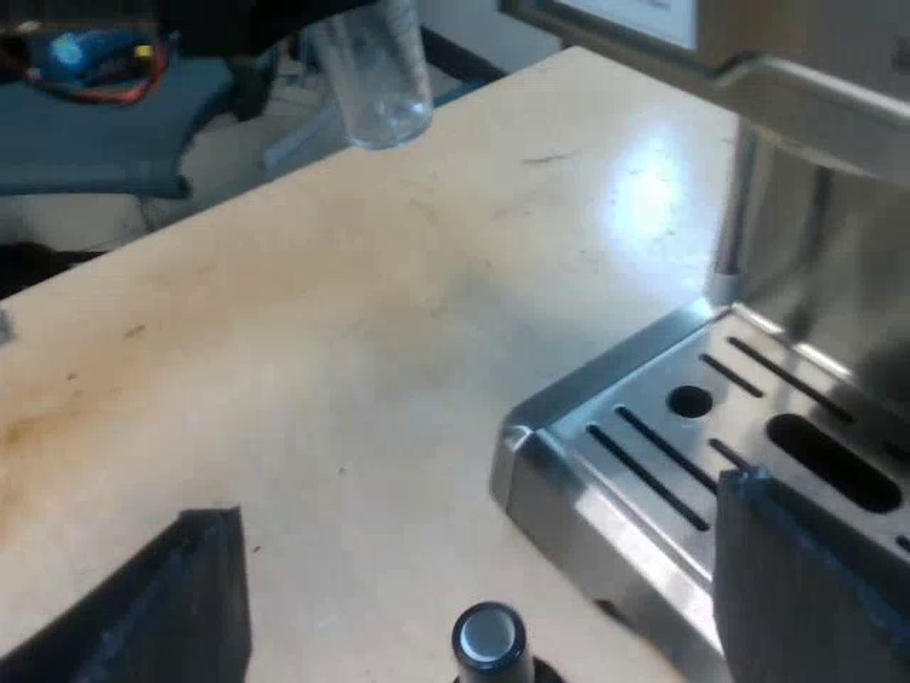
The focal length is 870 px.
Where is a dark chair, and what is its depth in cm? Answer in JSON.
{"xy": [100, 128], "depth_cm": 135.5}
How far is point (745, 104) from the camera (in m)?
0.187
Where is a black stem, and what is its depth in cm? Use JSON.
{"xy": [491, 636], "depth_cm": 28.3}
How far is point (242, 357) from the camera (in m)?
0.510
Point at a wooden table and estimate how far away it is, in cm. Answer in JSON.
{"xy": [356, 327], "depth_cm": 51.6}
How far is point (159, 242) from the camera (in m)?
0.615
